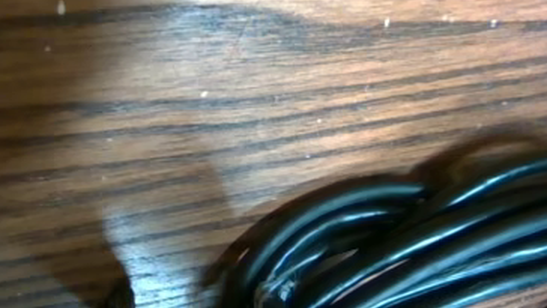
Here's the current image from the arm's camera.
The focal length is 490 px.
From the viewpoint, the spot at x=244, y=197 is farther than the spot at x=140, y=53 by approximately 2 cm.
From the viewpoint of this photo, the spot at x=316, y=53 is 9 cm away.
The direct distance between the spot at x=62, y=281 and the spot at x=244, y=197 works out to 4 cm.
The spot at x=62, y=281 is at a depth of 8 cm.
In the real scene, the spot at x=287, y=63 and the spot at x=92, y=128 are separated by 3 cm, point to point.
